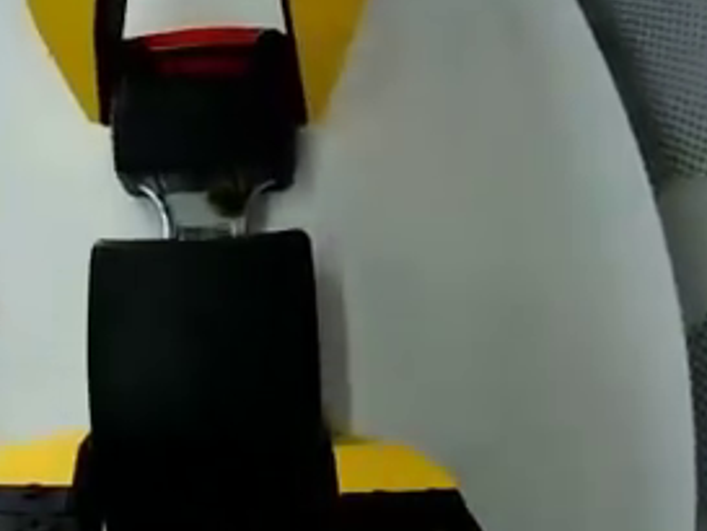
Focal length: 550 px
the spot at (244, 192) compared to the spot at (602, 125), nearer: The spot at (244, 192).
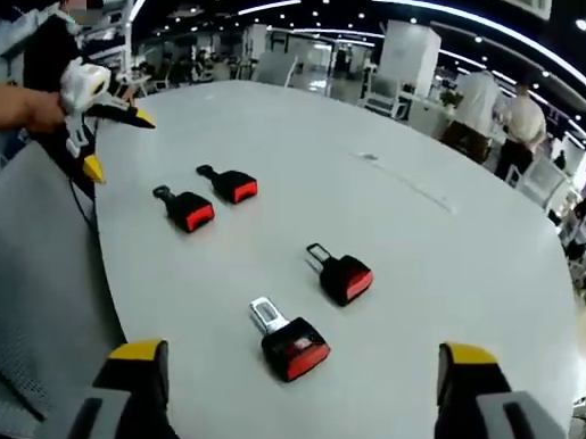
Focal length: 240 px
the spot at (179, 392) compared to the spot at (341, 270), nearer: The spot at (179, 392).
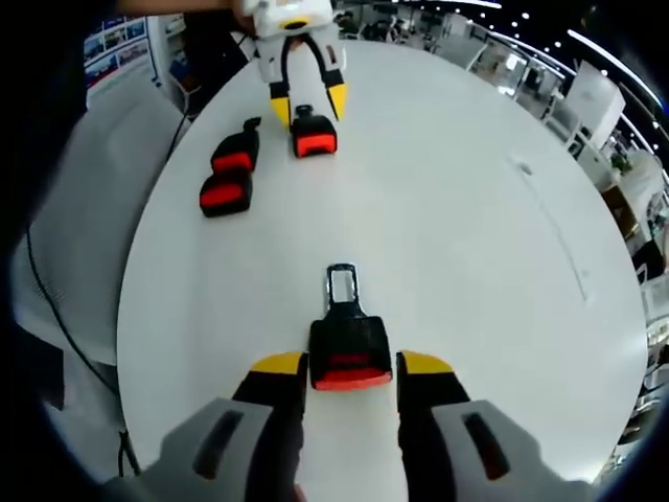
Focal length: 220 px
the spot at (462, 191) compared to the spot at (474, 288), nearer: The spot at (474, 288).
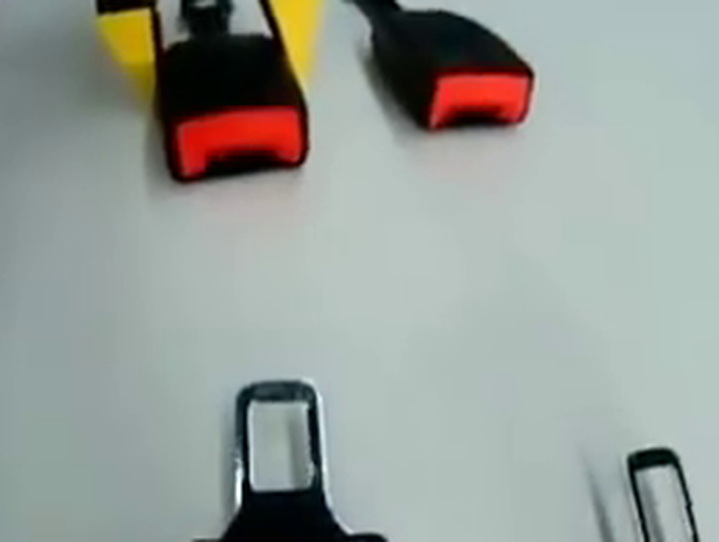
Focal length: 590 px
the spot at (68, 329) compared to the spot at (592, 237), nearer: The spot at (68, 329).
